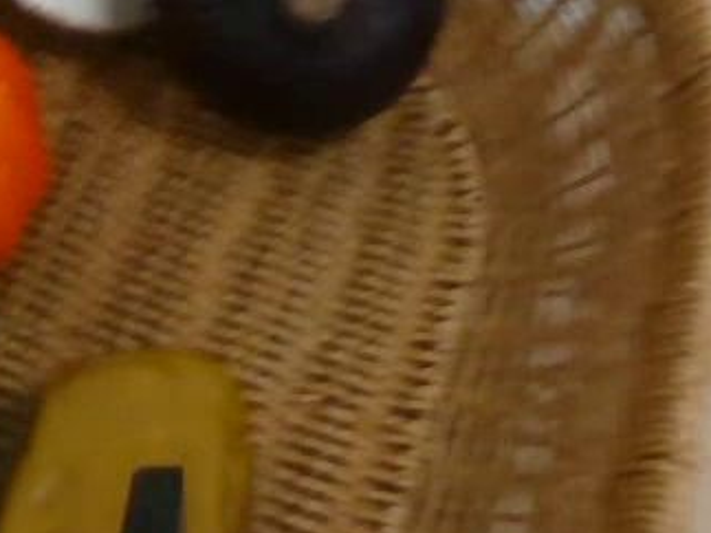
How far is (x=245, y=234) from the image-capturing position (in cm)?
36.3

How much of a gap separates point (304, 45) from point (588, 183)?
0.289ft

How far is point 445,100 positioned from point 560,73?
0.034m

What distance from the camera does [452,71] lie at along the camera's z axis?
1.310 feet

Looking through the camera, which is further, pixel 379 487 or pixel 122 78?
pixel 122 78

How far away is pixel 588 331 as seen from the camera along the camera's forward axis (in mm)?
332

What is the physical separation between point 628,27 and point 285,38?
93 mm

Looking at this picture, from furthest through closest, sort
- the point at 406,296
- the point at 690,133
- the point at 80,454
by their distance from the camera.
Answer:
1. the point at 406,296
2. the point at 690,133
3. the point at 80,454

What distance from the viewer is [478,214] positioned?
1.242 ft

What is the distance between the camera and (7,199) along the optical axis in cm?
31.3

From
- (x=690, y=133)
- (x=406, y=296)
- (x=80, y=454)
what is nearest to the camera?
(x=80, y=454)

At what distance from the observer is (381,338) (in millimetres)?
354

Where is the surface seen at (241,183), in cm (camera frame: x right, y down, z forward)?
(-3.2, -2.3, 37.1)

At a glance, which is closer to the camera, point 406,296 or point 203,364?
point 203,364

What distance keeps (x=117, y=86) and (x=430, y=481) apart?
14.4 cm

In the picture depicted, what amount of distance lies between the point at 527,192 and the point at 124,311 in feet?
0.387

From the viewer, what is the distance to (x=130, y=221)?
1.175 ft

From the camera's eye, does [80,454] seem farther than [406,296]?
No

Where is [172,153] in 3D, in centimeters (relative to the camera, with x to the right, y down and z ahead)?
(-5.1, -3.2, 37.2)

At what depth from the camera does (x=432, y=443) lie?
0.337 m

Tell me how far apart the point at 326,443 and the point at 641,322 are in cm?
8.3

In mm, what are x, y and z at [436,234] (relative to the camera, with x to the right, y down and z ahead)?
(23, -9, 375)

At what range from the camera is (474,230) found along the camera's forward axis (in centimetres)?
37.6
